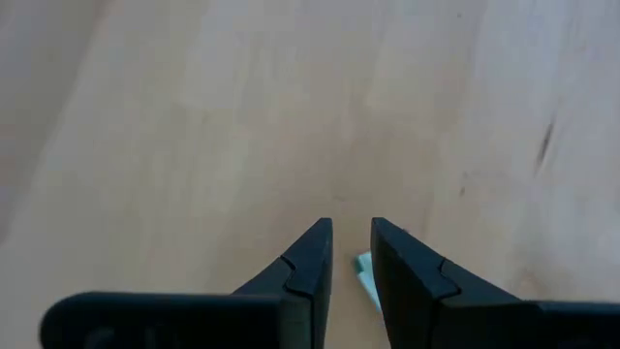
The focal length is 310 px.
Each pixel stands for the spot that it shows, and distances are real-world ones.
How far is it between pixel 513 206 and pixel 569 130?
55 millimetres

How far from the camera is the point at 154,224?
0.150 metres

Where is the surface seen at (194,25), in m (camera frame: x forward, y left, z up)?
(0.168, 0.064, 0.082)

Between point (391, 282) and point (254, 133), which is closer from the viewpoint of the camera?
point (391, 282)

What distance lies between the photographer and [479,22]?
0.178 m

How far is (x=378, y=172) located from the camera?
0.527ft

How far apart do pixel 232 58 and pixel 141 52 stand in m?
0.048

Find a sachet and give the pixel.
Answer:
(365,276)

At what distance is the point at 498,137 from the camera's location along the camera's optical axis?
16.7 cm

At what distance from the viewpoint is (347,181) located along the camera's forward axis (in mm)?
159

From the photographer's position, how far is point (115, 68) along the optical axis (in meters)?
0.161

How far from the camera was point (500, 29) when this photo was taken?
178 mm

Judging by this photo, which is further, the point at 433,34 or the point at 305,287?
the point at 433,34

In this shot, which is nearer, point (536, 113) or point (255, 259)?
point (255, 259)

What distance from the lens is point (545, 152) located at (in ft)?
0.550

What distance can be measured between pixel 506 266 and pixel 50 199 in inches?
8.89

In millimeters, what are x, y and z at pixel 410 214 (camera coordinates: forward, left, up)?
(158, -49, -19)

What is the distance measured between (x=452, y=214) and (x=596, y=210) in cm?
7.8
